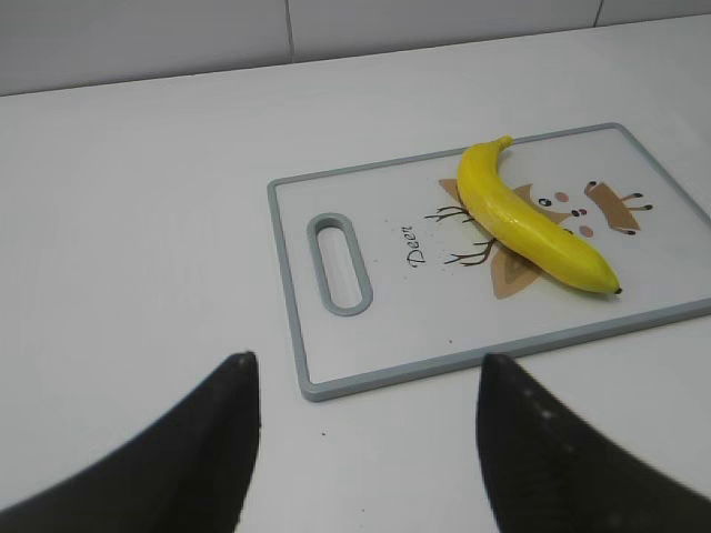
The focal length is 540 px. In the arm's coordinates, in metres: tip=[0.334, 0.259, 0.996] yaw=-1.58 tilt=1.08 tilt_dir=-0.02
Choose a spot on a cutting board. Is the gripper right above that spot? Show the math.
Cutting board: at (401, 291)
Spot straight below the gripper: below the image
Gap right in the image ≈ 0.035 m
Gap up in the image ≈ 0.204 m
Image right, in the arm's axes = (cos(yaw), sin(yaw)) = (cos(-1.58), sin(-1.58)) = (-0.009, -1.000)
Image up, in the arm's axes = (-sin(yaw), cos(yaw)) = (1.000, -0.009)
Move = gap right × image right + gap up × image up = 0.035 × (-0.009, -1.000) + 0.204 × (1.000, -0.009) = (0.204, -0.037) m
New position = tip + move = (0.334, 0.259) + (0.204, -0.037) = (0.538, 0.222) m
Distance to move = √(0.204² + (-0.037)²) = 0.207 m
Lined up (within 0.02 m)? 0.207 ≥ 0.02, so no
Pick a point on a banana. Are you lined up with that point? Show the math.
Banana: at (507, 217)
Spot straight below the gripper: below the image
Gap right in the image ≈ 0.119 m
Gap up in the image ≈ 0.254 m
Image right, in the arm's axes = (cos(yaw), sin(yaw)) = (cos(-1.58), sin(-1.58)) = (-0.009, -1.000)
Image up, in the arm's axes = (-sin(yaw), cos(yaw)) = (1.000, -0.009)
Move = gap right × image right + gap up × image up = 0.119 × (-0.009, -1.000) + 0.254 × (1.000, -0.009) = (0.253, -0.121) m
New position = tip + move = (0.334, 0.259) + (0.253, -0.121) = (0.587, 0.138) m
Distance to move = √(0.253² + (-0.121)²) = 0.280 m
Lined up (within 0.02 m)? 0.280 ≥ 0.02, so no
